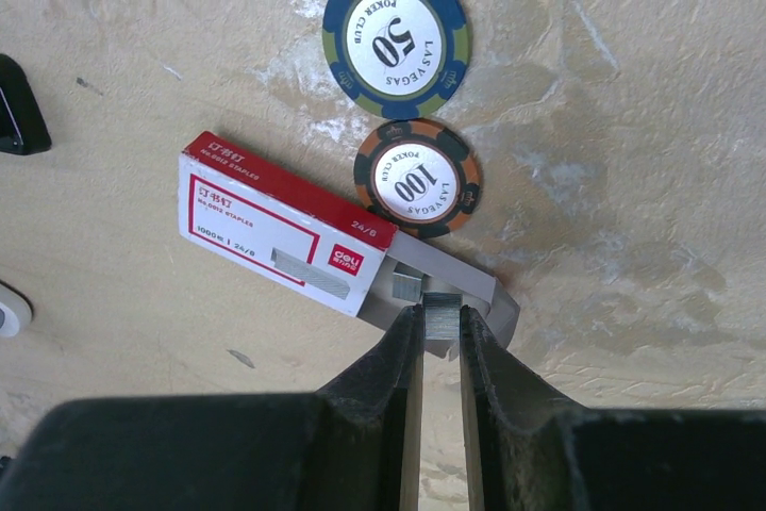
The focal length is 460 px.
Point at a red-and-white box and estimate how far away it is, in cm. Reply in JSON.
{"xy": [257, 215], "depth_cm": 14.3}
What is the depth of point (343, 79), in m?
0.129
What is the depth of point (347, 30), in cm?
12.2
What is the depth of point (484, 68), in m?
0.124
